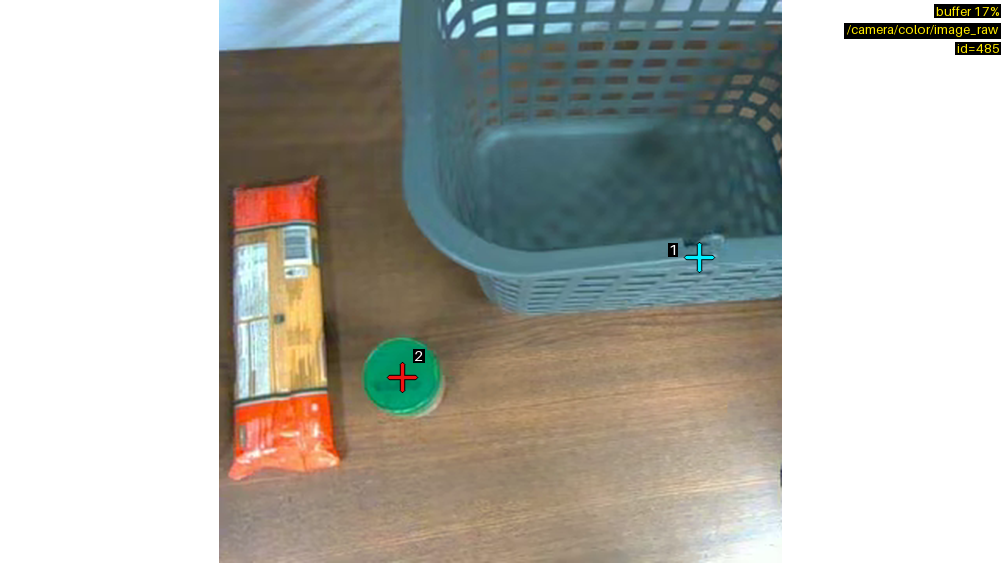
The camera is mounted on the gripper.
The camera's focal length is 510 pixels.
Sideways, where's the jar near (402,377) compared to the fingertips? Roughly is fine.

For the fingers to line up with the jar near (402,377), the hand should shift 11 cm left.

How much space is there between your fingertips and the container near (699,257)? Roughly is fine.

The distance separating the container near (699,257) from the fingertips is 21 cm.

